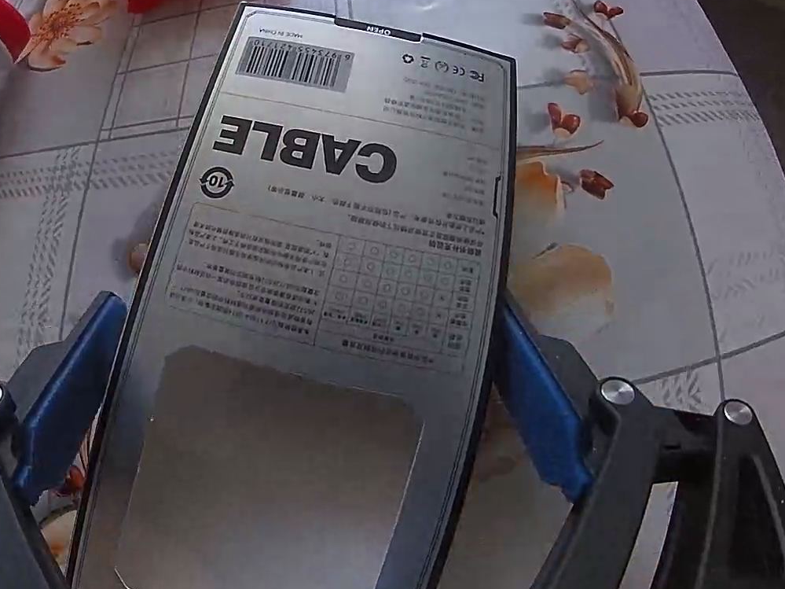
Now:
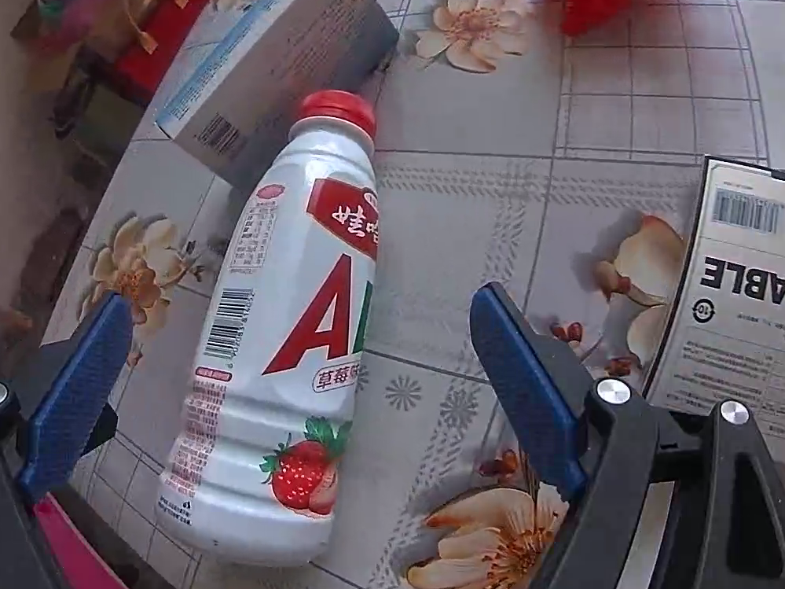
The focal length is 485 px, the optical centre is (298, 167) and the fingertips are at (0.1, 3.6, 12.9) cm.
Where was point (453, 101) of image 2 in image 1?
[20, 104]
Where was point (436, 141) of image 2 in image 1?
out of view
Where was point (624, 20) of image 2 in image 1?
out of view
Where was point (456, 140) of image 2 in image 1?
[13, 143]
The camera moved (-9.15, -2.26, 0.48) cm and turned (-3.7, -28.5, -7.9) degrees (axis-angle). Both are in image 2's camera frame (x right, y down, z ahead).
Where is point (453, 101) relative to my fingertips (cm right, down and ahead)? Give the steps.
Same point in image 1: (20, 104)
Lens distortion: too large to triangulate
Depth by eye ≈ 23.5 cm
Right of the camera ≈ 7.9 cm
Down from the camera ≈ -3.3 cm
From the fingertips = (right, down, depth) - fingertips = (7.9, -3.3, 23.5) - (0.1, 3.6, 12.9) = (7.8, -6.9, 10.6) cm
Between the fingers? no
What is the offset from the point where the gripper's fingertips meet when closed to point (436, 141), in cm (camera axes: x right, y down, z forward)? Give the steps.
Same point in image 1: out of view, so can't triangulate
Depth by eye ≈ 22.8 cm
Right of the camera ≈ 6.7 cm
Down from the camera ≈ -1.3 cm
From the fingertips = (right, down, depth) - fingertips = (6.7, -1.3, 22.8) - (0.1, 3.6, 12.9) = (6.6, -4.9, 9.9) cm
Between the fingers? no
